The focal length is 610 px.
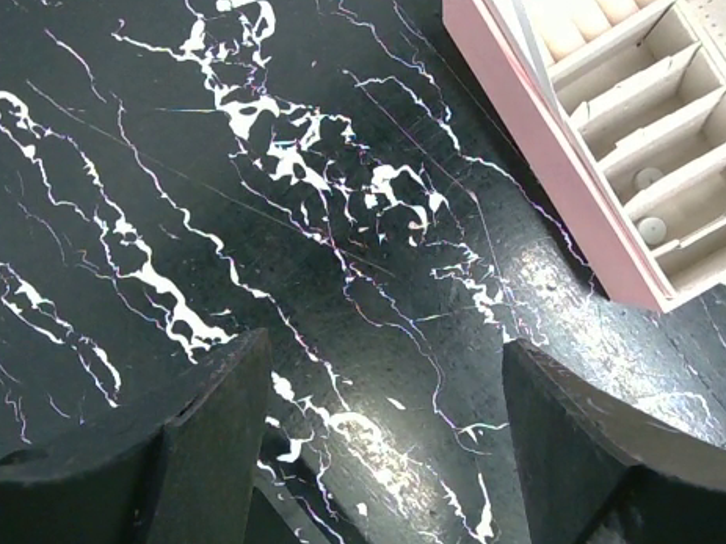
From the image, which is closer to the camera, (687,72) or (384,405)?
(687,72)

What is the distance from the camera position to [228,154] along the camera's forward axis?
33.4 cm

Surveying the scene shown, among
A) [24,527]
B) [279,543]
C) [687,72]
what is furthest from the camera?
[279,543]

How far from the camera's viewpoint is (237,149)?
33.4 cm

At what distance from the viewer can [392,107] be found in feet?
1.058

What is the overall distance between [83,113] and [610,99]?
27.5 centimetres

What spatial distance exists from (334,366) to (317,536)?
0.093m

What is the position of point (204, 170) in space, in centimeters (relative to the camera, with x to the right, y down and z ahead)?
(-8.6, -5.5, 33.6)

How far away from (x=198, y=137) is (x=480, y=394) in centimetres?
20.5

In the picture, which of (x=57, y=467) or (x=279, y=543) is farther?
(x=279, y=543)

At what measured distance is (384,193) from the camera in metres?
0.323

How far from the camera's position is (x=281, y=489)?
331mm

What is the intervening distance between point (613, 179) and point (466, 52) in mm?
100

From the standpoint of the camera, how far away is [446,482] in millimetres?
320

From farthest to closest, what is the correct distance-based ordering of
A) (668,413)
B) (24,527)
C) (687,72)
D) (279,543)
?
(279,543), (668,413), (687,72), (24,527)

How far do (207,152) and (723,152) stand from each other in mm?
249

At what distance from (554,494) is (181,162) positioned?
0.287m

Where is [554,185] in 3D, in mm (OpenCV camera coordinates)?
(90, -41, 283)

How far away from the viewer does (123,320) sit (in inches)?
13.48

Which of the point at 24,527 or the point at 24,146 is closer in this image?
the point at 24,527

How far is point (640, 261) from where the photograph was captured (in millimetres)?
230

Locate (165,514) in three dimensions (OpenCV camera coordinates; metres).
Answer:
(-0.026, 0.032, 0.083)

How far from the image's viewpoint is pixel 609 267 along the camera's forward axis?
271mm
